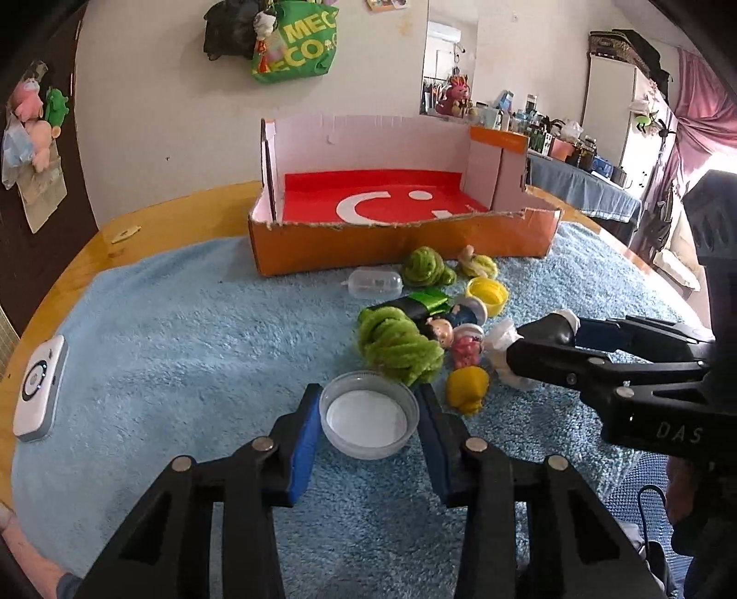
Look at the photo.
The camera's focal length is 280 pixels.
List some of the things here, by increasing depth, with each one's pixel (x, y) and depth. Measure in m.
green yarn ball: [390, 343]; 0.125 m
yellow toy: [467, 388]; 0.127 m
small doll figurine: [466, 348]; 0.149 m
small doll figurine: [467, 310]; 0.167 m
clear plastic bottle: [371, 283]; 0.177 m
green yarn ball: [425, 267]; 0.183 m
orange cardboard box: [504, 220]; 0.193 m

